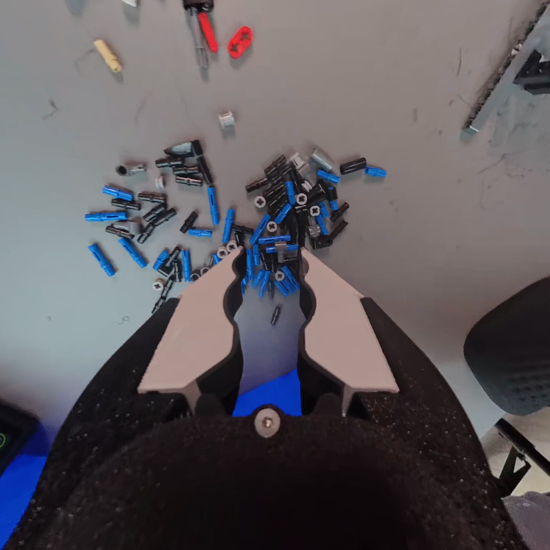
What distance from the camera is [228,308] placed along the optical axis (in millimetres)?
89

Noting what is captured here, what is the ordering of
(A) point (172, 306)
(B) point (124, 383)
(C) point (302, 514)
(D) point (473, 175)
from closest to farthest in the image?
(C) point (302, 514)
(B) point (124, 383)
(A) point (172, 306)
(D) point (473, 175)

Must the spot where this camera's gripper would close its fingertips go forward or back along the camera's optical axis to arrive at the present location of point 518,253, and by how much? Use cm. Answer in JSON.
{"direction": "forward", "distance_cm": 5.5}

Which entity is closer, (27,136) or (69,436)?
(69,436)

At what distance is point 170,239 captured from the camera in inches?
6.48

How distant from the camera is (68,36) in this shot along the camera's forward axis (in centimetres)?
11.8

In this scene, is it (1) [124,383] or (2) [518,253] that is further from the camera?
(2) [518,253]

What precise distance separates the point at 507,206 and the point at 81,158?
0.310 meters

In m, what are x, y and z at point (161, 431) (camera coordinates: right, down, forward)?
(-0.025, 0.034, 0.050)

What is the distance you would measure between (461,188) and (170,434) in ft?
0.761

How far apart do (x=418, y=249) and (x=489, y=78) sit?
0.383 feet

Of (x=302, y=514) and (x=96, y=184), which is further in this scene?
(x=96, y=184)

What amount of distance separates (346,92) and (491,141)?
11.5 centimetres

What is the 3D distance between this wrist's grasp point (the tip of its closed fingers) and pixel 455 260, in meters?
0.166

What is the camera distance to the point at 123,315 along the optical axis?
183mm

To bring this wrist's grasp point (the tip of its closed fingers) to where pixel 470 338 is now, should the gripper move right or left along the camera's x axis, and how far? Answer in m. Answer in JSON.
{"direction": "right", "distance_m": 0.202}

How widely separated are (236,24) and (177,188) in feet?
0.308

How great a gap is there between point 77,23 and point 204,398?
187 mm

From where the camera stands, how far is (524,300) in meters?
0.218

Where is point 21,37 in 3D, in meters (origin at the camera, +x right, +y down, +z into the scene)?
(-0.127, -0.119, 0.116)

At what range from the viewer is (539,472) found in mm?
1768

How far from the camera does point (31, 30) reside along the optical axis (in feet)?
0.377

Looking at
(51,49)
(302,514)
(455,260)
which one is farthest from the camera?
(455,260)

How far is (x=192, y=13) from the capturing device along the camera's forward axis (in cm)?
11.7

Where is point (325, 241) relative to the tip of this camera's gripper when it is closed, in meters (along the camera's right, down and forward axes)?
(0.038, -0.011, 0.020)

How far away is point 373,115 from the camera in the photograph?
15.0 centimetres

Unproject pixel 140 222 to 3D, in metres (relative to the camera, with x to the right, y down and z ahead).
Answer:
(-0.091, -0.036, 0.155)
